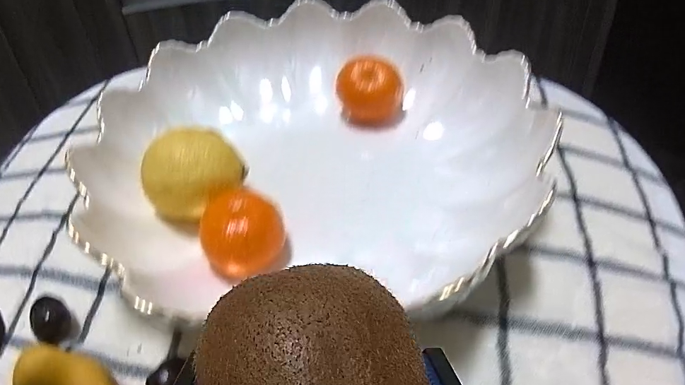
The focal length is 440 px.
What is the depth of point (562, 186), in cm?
26.9
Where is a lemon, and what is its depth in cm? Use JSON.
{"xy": [189, 166], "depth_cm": 23.1}
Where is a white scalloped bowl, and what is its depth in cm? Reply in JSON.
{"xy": [420, 200], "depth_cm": 26.4}
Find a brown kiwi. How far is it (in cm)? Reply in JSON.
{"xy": [310, 379], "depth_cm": 8.3}
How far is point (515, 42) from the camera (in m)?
0.73
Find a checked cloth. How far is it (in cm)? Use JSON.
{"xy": [582, 331], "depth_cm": 20.4}
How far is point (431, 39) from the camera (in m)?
0.30
